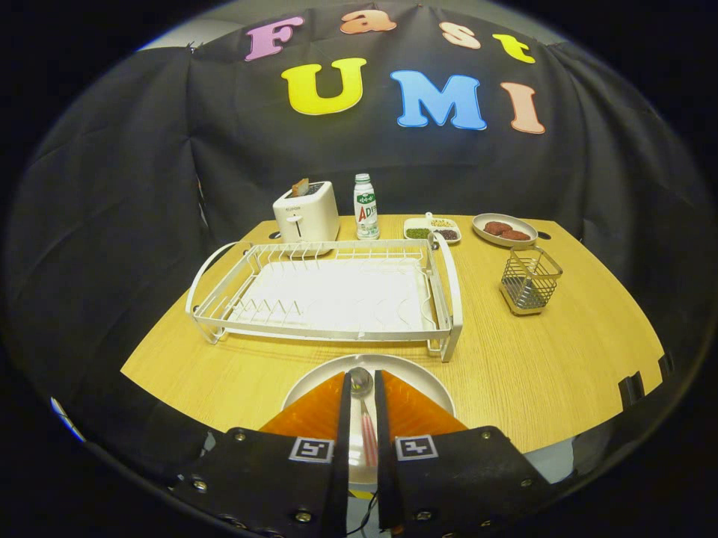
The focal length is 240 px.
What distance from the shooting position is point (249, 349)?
1.146 ft

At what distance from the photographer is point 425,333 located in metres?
0.258

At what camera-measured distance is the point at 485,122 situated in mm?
693

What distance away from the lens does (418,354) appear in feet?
1.045

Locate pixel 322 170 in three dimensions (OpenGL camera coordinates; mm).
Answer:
(-137, 424, -845)

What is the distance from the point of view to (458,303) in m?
0.251

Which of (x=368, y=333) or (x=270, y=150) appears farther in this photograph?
(x=270, y=150)

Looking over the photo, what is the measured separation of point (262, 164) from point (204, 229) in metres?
0.413

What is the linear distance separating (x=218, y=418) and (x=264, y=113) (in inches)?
41.50

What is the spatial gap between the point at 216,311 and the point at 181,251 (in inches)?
23.46

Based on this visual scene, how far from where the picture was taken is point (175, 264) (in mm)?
771

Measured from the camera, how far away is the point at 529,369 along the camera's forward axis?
0.819 ft

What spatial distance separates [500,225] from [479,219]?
0.071 metres

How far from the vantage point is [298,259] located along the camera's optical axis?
0.580 meters

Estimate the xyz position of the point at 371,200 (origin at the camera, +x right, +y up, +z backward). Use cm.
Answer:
(3.0, 19.4, -58.2)

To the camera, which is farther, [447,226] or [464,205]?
[464,205]

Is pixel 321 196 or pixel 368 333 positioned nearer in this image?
pixel 368 333
